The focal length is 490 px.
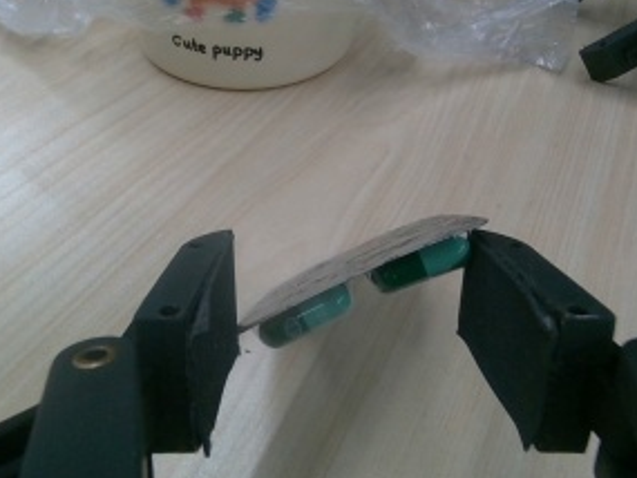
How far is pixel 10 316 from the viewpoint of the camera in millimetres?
167

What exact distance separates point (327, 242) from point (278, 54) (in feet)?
0.35

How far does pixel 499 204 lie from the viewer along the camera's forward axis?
215 mm

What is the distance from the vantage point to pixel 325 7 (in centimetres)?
21.9

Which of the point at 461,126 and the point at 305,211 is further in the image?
the point at 461,126

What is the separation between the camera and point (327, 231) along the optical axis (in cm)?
20.0

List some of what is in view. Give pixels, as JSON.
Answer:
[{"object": "silver blister strip", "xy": [365, 262]}]

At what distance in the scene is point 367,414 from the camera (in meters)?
0.15

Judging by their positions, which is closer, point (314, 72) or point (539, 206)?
point (539, 206)

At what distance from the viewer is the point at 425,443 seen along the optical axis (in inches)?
5.81

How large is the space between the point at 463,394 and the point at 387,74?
186 millimetres

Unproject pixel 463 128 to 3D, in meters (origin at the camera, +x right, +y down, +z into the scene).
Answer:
(0.074, -0.056, 0.248)

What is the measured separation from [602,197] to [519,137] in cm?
4.9

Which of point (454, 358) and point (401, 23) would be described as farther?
point (401, 23)

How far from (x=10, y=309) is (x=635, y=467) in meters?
0.18

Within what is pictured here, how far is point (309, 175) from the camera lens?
8.68 inches

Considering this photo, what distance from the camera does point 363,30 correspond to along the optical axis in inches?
12.08

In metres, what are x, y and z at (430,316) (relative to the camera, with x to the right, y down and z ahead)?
(0.040, 0.028, 0.176)
